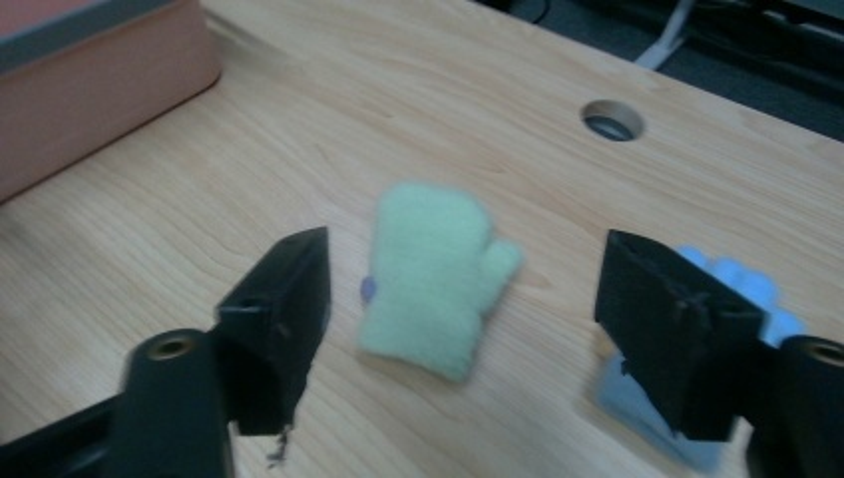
Estimate the camera's range to the pale green mitten. Reply in plain English. It's 234 millimetres away.
width of the pale green mitten? Reply in plain English. Approximately 74 millimetres.
